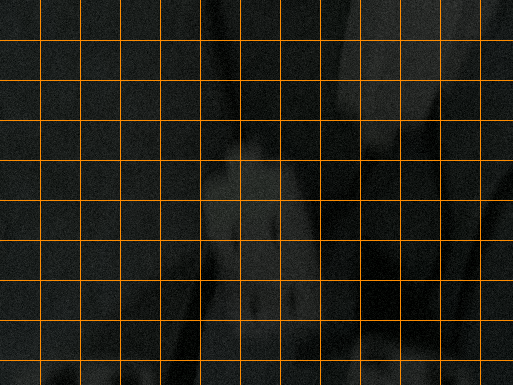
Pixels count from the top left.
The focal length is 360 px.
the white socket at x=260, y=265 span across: 1.1 inches
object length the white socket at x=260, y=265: 2.0 inches
